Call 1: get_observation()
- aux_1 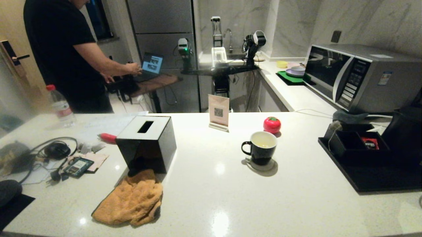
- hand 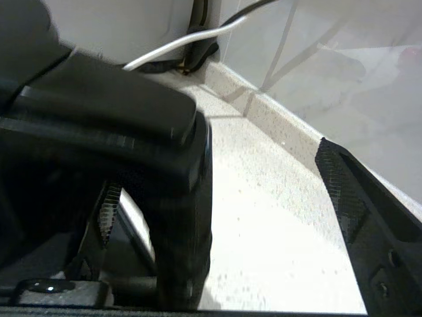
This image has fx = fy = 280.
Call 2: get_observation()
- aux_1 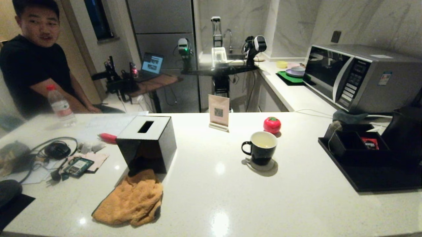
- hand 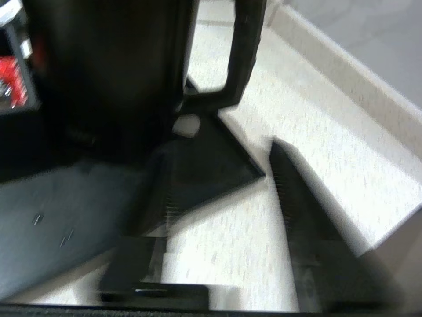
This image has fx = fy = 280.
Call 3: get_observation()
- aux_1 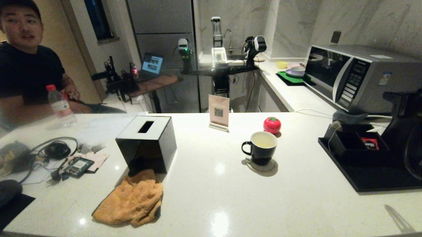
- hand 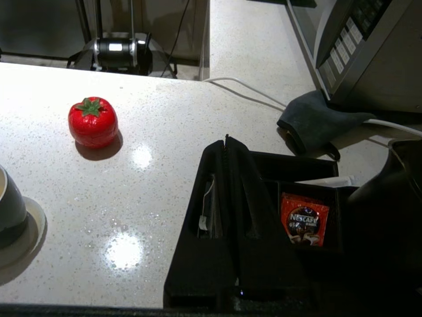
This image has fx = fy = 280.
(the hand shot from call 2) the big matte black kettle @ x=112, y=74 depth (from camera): 20 cm
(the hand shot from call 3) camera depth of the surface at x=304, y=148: 49 cm
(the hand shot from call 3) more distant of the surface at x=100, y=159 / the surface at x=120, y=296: the surface at x=100, y=159
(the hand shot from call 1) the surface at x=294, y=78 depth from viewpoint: 39 cm
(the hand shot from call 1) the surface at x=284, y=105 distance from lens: 42 cm
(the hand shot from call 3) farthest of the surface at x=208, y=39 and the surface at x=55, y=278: the surface at x=208, y=39
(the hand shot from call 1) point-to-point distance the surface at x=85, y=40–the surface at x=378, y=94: 37 cm
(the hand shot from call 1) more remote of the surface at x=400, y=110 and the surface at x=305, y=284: the surface at x=400, y=110
